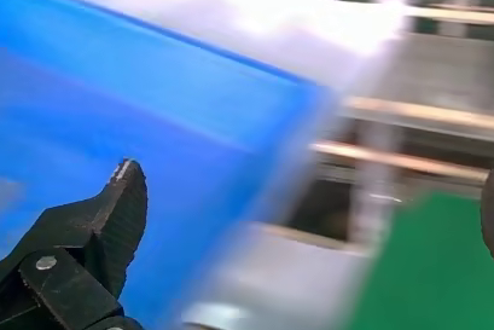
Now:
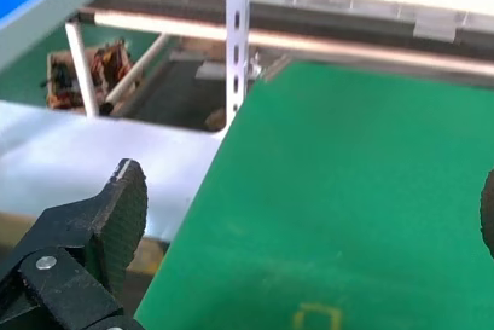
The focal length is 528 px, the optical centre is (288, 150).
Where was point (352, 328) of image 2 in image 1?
out of view
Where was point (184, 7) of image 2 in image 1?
[324, 128]
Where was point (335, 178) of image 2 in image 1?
[479, 317]
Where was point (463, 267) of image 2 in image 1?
out of view
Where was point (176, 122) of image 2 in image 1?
[302, 224]
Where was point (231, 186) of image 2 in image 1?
[381, 317]
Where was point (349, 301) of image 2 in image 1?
out of view
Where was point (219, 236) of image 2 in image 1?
out of view
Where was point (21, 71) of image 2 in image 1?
hidden
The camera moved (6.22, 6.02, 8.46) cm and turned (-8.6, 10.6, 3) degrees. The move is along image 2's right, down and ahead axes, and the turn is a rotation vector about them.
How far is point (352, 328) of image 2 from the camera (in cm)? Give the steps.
In image 1: out of view, so can't triangulate
Estimated depth ≈ 44.9 cm
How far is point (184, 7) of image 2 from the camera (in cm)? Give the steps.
In image 1: (324, 128)
Lens distortion: small
Without the rotation = (324, 128) rotated by (8.6, -10.6, -3) degrees = (222, 48)
Shift in y = 48 − 7 = 41 px
Pixels from centre = 48 − 150 = -102 px
Depth = (focal length × move down − pixels from centre × move ahead) / shift = (528 × 6.02 − (-102) × 8.46) / 41 = (3178.56 − (-862.92)) / 41 = 4041.48 / 41 = 98.6 cm
